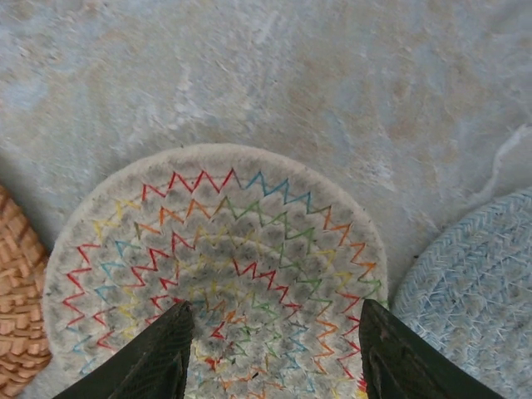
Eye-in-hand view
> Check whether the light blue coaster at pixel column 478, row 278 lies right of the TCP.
Yes
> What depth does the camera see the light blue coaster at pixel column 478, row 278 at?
Roughly 3.7 in
